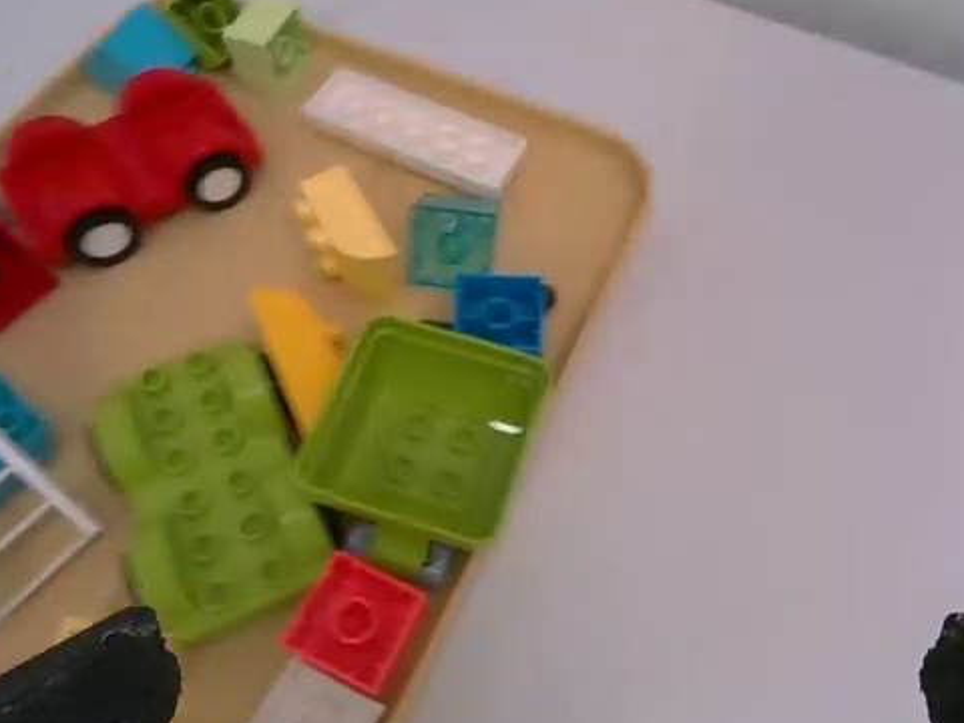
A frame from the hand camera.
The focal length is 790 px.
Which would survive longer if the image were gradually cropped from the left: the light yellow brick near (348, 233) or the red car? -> the light yellow brick
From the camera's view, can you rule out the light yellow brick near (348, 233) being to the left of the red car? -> yes
